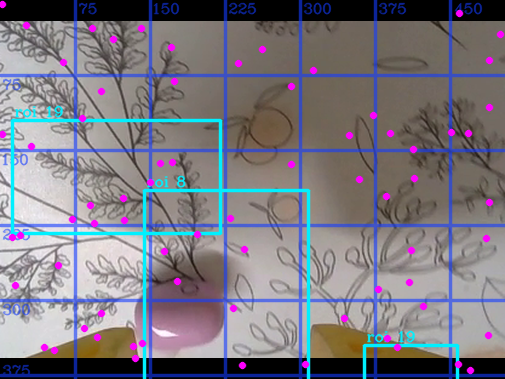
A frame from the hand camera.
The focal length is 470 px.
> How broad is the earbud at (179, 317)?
Somewhere near 0.022 m.
